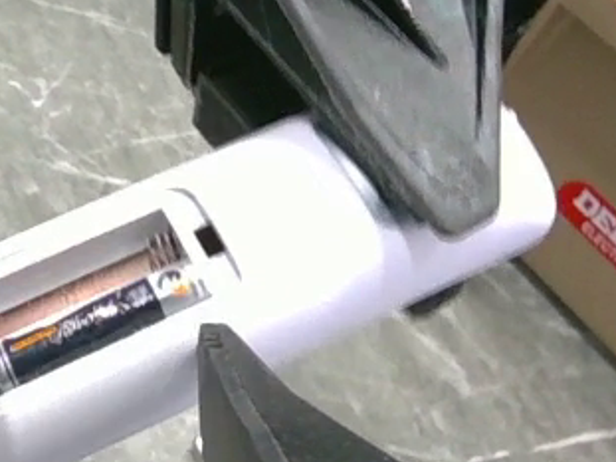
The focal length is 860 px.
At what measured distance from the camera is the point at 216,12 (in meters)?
0.194

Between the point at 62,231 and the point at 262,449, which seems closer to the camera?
the point at 262,449

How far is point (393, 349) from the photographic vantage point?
0.472 m

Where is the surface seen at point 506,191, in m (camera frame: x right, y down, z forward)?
(0.036, -0.007, 0.173)

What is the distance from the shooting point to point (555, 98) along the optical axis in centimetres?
47.7

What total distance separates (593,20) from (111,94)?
0.255 meters

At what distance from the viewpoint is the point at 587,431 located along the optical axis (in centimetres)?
49.2

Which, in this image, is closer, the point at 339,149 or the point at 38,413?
the point at 38,413

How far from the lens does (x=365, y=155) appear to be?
16.5 centimetres

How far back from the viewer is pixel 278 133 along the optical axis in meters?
0.174

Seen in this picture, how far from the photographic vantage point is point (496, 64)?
0.175m

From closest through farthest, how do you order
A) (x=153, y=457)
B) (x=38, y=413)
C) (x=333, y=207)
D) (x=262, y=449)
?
(x=262, y=449) < (x=38, y=413) < (x=333, y=207) < (x=153, y=457)

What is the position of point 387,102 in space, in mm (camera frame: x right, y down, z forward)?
(14, -24, 167)

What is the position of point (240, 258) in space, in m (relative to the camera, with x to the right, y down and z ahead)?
(-0.013, 0.005, 0.157)

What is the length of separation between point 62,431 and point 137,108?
0.380 metres

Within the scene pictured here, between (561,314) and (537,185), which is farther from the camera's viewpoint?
(561,314)

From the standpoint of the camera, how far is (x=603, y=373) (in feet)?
1.716

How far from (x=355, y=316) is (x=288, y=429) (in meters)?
0.072

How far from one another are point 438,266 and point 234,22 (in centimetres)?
7.3

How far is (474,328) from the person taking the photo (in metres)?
0.505

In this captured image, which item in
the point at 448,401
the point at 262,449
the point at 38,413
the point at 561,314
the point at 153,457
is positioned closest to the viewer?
the point at 262,449
